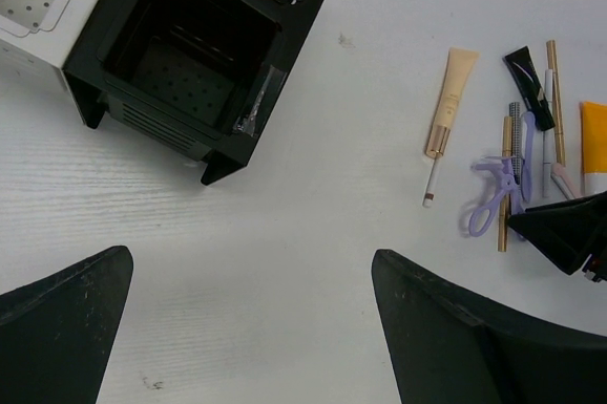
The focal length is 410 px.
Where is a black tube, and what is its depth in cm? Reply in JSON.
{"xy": [519, 61], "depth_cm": 45.5}
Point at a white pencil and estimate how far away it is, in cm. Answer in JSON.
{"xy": [431, 189], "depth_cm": 41.9}
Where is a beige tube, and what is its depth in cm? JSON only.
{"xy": [461, 60], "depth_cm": 43.1}
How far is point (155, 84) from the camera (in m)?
0.319
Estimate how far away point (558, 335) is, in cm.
7.0
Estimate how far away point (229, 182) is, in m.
0.359
